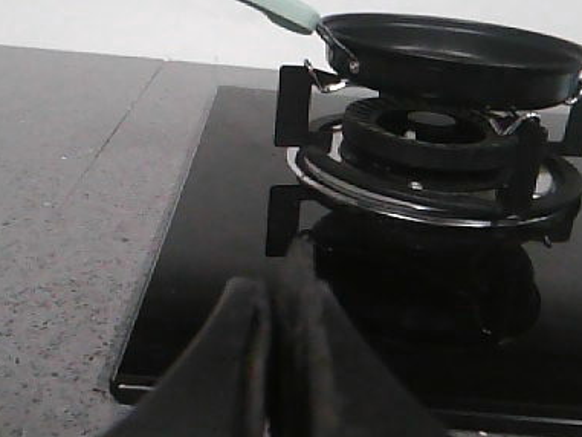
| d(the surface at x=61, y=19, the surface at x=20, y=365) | 20.1 inches. |
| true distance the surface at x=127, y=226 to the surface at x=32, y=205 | 2.2 inches. |
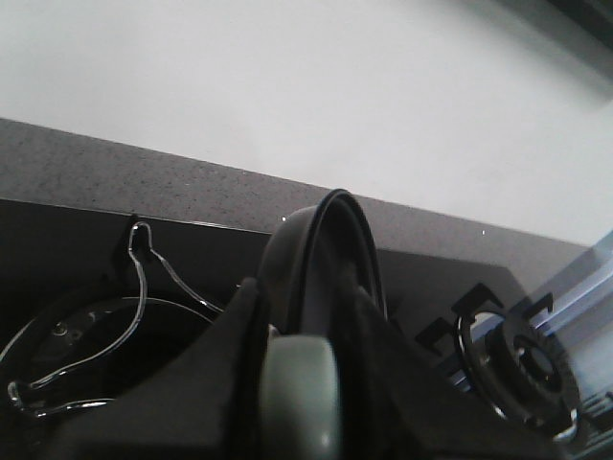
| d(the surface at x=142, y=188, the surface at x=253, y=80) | 5.8 inches. |
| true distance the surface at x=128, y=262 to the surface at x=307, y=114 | 9.7 inches. |
